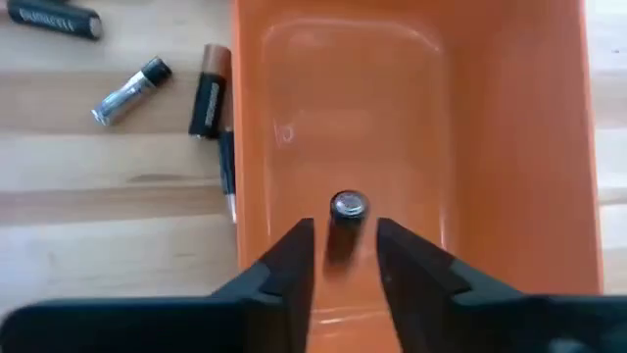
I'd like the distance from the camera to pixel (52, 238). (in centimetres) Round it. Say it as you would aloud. Sixteen centimetres.
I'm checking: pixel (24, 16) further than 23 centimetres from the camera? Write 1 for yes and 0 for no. 0
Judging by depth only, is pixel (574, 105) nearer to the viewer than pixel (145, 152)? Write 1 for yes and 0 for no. 1
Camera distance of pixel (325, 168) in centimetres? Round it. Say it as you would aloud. Eighteen centimetres.
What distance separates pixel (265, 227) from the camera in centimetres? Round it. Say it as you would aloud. Seventeen centimetres.
